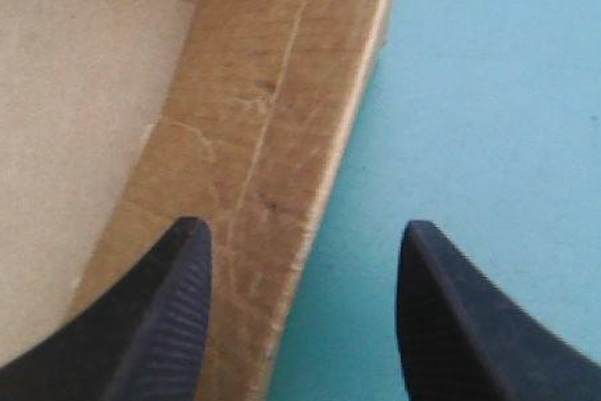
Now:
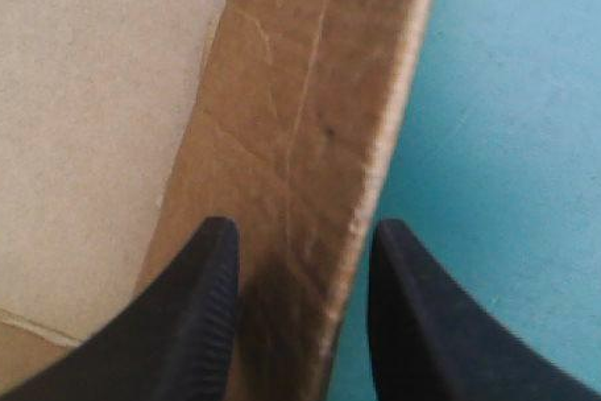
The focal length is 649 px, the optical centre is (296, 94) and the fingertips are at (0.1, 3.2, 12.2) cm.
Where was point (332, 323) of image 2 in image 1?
[276, 333]
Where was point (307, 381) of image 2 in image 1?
[255, 376]
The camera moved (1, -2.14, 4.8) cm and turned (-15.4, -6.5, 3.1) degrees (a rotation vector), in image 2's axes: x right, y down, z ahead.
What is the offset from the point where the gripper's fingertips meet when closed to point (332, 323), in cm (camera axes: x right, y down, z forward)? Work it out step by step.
In image 1: (276, 333)
Lens distortion: small
With the camera's turn undone = (276, 333) rotated by (15.4, 6.5, -3.1) degrees = (357, 148)
Shift in y = 148 − 323 = -175 px
Pixels from centre = 148 − 94 = 54 px
Depth = (focal length × move down − pixels from centre × move ahead) ÷ shift = (649 × (-2.14) − 54 × 4.8) ÷ (-175) = (-1388.86 − 259.2) ÷ (-175) = -1648.06 ÷ (-175) = 9.4 cm
Right of the camera = (x − centre x) × depth ÷ focal length = (332 − 296) × 9.4 ÷ 649 = 0.5 cm
Down from the camera = (y − centre y) × depth ÷ focal length = (323 − 94) × 9.4 ÷ 649 = 3.3 cm
Offset = (right, down, depth) − fingertips = (0.5, 3.3, 9.4) − (0.1, 3.2, 12.2) = (0.4, 0.1, -2.8) cm
Between the fingers? maybe
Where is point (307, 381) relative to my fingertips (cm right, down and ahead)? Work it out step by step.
In image 1: (255, 376)
Lens distortion: small
With the camera's turn undone = (255, 376) rotated by (15.4, 6.5, -3.1) degrees = (339, 186)
Shift in y = 186 − 381 = -195 px
Pixels from centre = 186 − 94 = 92 px
Depth = (focal length × move down − pixels from centre × move ahead) ÷ shift = (649 × (-2.14) − 92 × 4.8) ÷ (-195) = (-1388.86 − 441.6) ÷ (-195) = -1830.46 ÷ (-195) = 9.4 cm
Right of the camera = (x − centre x) × depth ÷ focal length = (307 − 296) × 9.4 ÷ 649 = 0.2 cm
Down from the camera = (y − centre y) × depth ÷ focal length = (381 − 94) × 9.4 ÷ 649 = 4.2 cm
Offset = (right, down, depth) − fingertips = (0.2, 4.2, 9.4) − (0.1, 3.2, 12.2) = (0.1, 1.0, -2.8) cm
Between the fingers? maybe
